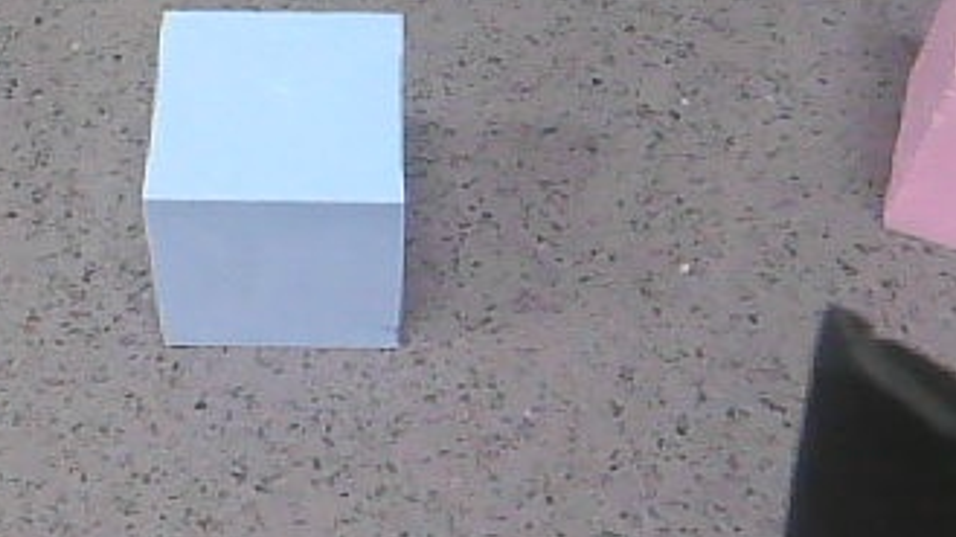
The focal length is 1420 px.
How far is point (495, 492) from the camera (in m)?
0.334
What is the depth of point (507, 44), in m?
0.433
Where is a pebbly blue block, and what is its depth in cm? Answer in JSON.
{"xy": [271, 193], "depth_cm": 31.6}
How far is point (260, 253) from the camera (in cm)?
33.0
